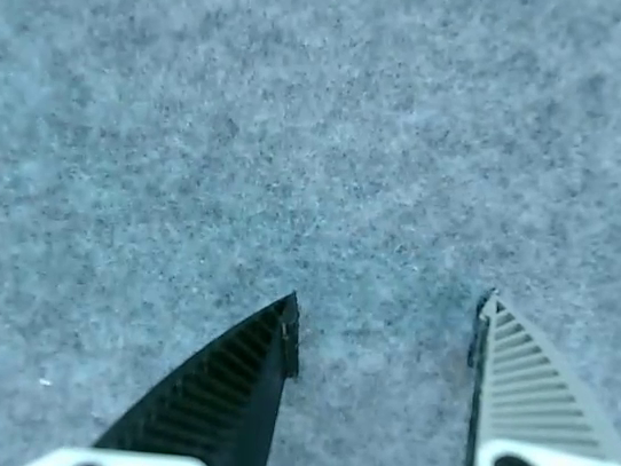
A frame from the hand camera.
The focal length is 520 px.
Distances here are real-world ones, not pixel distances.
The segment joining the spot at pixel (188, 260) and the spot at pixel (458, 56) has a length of 8cm.
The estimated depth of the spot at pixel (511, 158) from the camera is 11cm.
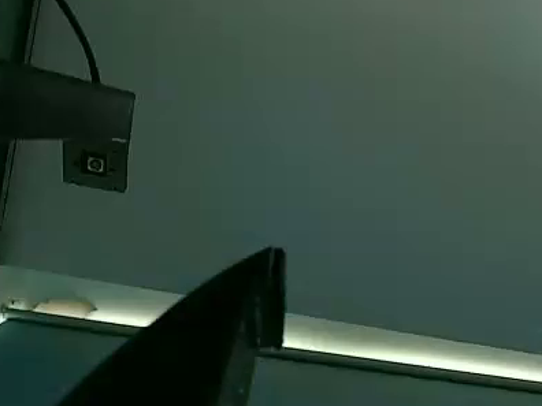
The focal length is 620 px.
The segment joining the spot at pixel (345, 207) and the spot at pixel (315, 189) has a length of 11cm.
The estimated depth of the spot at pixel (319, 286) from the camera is 197cm.
